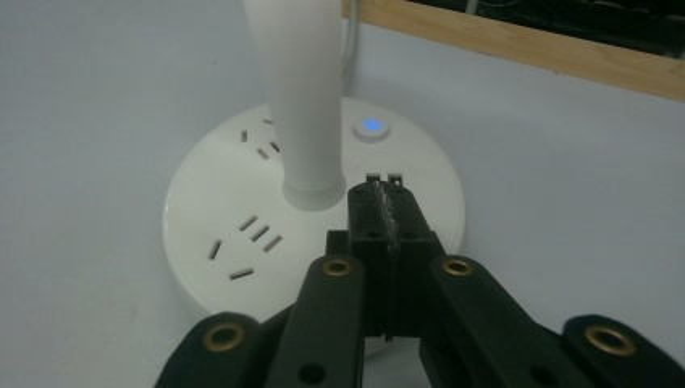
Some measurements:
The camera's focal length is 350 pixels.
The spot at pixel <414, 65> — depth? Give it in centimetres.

24.4 centimetres

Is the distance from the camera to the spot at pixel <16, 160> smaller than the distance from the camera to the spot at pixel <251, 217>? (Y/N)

N

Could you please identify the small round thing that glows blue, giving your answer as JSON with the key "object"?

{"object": "button"}

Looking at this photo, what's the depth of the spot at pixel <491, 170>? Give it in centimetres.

18.6 centimetres

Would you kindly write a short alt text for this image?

A black gripper poised above a round white power outlet base.

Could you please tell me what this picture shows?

A black robotic gripper with closed jaws reaches over a round white base that has power sockets, a lit button and a thick white post, all on a pale surface.

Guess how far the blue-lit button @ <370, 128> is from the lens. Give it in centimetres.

15.4 centimetres

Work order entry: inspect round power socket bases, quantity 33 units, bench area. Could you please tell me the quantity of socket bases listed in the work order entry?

33 units

